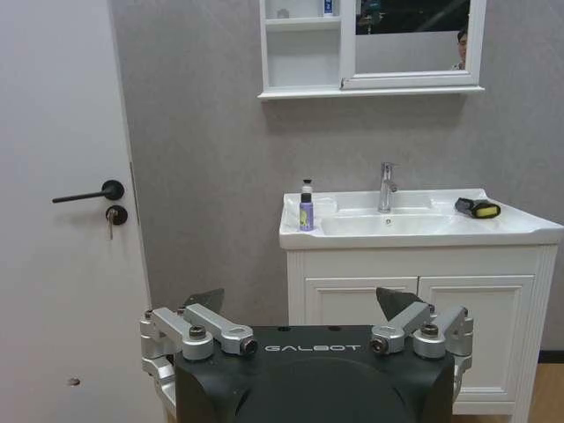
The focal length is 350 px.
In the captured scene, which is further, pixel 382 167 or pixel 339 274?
pixel 382 167

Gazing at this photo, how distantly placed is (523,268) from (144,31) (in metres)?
1.506

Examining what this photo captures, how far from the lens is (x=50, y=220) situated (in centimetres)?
85.7

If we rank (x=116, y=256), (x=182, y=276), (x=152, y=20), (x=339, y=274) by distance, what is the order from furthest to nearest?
(x=182, y=276)
(x=152, y=20)
(x=339, y=274)
(x=116, y=256)

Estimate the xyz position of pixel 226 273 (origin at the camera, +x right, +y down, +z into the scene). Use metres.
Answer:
(-0.251, 0.255, 1.519)

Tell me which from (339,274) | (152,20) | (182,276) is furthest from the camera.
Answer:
(182,276)

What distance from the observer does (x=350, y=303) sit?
3.397 ft

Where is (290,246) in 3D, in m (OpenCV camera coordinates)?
(0.020, 0.088, 0.986)

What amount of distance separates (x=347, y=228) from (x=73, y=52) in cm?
98.5

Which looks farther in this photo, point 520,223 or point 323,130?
point 323,130

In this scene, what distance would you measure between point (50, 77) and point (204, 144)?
2.093ft

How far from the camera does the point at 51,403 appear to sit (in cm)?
97.5

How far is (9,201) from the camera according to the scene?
2.731 ft

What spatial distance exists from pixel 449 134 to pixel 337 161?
0.448m

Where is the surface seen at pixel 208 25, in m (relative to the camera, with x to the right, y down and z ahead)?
(-0.277, -0.704, 1.277)

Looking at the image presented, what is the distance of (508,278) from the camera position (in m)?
0.997

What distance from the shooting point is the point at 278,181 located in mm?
1411

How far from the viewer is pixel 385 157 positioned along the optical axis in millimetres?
1373

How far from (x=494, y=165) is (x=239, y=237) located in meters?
1.073

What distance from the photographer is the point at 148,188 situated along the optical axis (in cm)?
143.5

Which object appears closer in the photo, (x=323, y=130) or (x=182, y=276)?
(x=323, y=130)

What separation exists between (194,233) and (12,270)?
2.234 feet

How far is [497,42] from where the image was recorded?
4.129 feet
